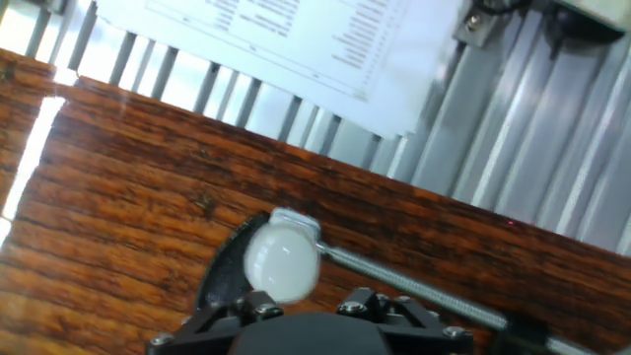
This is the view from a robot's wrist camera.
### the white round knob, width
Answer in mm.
48 millimeters

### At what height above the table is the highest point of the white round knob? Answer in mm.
114 millimeters

